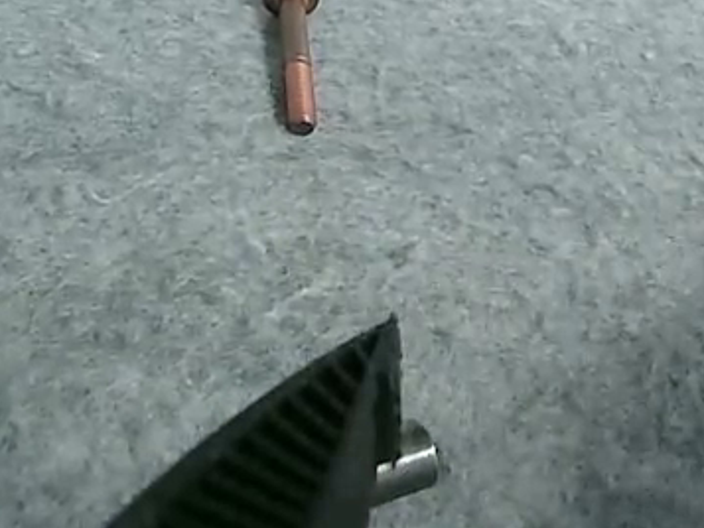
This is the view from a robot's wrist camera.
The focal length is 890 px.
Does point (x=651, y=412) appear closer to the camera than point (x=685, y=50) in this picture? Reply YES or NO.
YES
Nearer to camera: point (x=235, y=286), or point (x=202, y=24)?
point (x=235, y=286)
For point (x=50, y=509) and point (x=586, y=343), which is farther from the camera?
point (x=586, y=343)
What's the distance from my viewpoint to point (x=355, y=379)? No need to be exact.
12 cm
